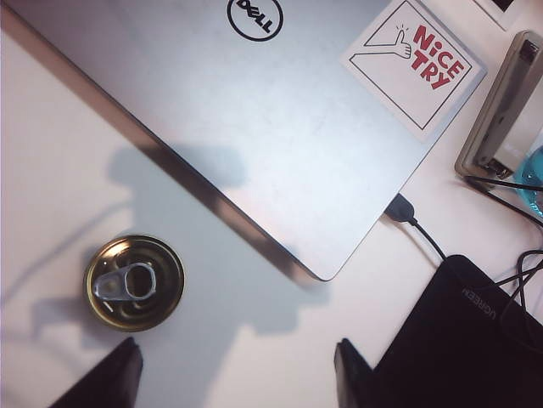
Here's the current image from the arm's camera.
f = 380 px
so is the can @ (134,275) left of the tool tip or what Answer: yes
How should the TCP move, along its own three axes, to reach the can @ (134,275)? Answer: It's 0.074 m left, 0.069 m down and 0.103 m forward.
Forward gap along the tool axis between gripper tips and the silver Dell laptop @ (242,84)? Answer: Around 0.204 m to go.
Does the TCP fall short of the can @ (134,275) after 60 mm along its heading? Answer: yes
